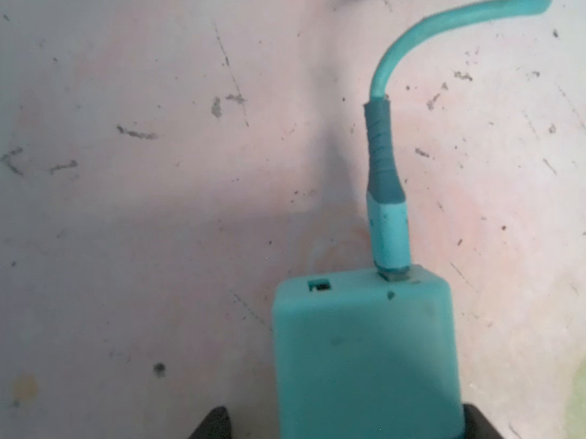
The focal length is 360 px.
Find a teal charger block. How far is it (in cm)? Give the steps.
Pixel: (364, 332)
Edges: (278, 396), (458, 378)
Size in pixels = √((458 − 278)² + (396 − 378)²) = 181 px
Physical size ≈ 3.9 cm
Depth = focal length × physical size / size in pixels = 360 × 3.9 / 181 = 7.8 cm
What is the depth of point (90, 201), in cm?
9.6
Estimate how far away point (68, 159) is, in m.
0.095
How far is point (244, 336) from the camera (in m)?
0.100
